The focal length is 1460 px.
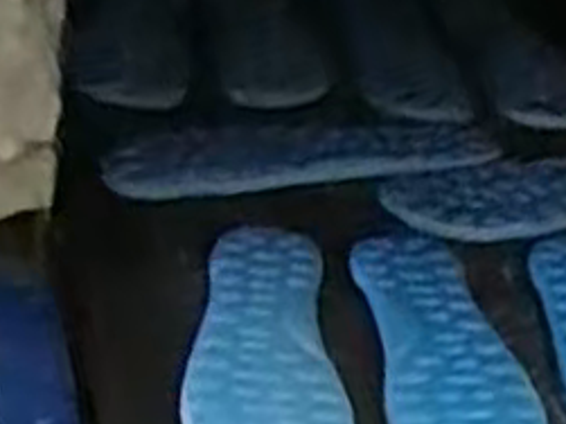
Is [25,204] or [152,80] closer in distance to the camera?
[25,204]

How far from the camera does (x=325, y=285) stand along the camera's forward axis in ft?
2.655

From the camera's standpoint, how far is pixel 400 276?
2.670ft

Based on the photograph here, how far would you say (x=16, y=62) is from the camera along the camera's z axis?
745mm

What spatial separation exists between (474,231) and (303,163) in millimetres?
120

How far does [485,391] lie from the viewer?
725 mm

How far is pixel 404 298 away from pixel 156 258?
14.6 cm

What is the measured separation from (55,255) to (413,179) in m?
0.243

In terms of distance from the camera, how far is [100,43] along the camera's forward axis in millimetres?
944

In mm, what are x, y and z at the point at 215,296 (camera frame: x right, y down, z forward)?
(-36, 46, 793)

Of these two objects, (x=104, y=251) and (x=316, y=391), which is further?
(x=104, y=251)

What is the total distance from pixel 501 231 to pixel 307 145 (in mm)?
138

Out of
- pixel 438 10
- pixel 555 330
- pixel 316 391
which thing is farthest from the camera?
pixel 438 10

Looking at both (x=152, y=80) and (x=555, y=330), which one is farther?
(x=152, y=80)

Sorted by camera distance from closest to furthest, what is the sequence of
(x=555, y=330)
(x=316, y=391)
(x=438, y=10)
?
1. (x=316, y=391)
2. (x=555, y=330)
3. (x=438, y=10)

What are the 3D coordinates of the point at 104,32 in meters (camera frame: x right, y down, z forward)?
(-0.111, -0.113, 0.938)

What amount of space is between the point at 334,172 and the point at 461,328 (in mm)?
183

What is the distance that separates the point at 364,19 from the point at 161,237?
0.701 feet

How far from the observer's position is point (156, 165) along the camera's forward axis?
35.39 inches

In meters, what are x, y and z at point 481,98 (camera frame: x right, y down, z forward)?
(0.140, -0.081, 1.028)

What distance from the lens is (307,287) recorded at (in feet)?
2.657

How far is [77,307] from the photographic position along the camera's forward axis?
2.518 feet

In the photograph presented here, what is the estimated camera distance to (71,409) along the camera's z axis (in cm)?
69.4
